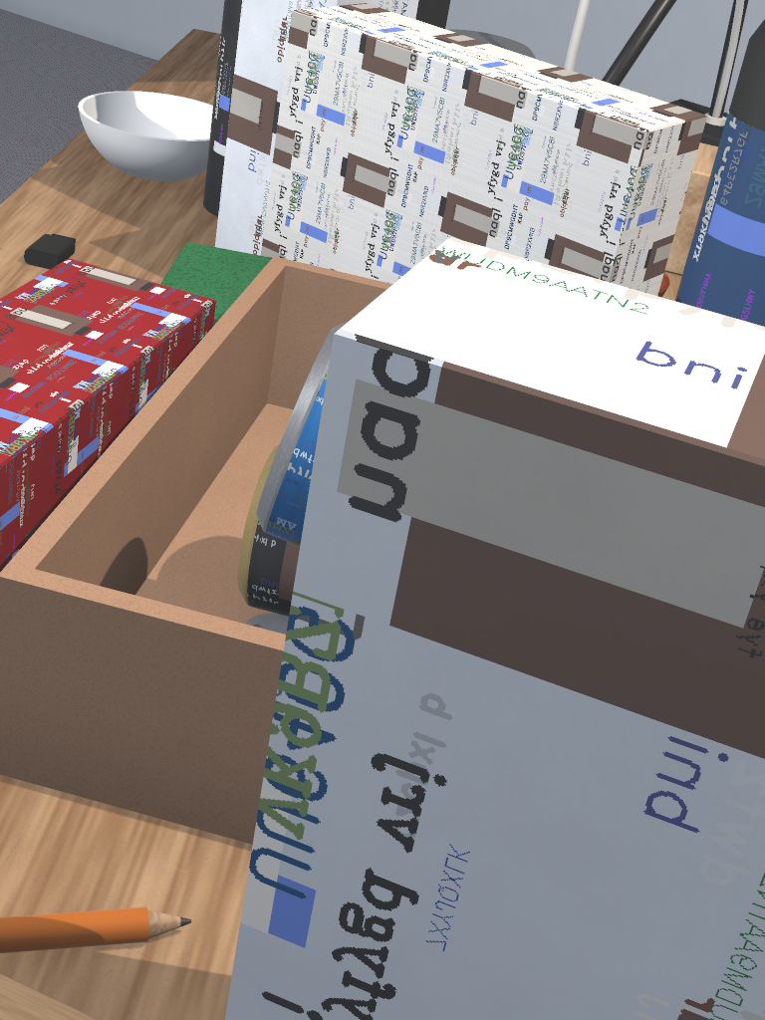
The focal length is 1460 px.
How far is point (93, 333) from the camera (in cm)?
58.6
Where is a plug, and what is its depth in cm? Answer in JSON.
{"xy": [50, 251], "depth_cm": 81.7}
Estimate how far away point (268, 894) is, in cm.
31.1
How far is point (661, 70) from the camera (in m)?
3.951
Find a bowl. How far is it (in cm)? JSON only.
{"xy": [149, 122], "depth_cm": 102.3}
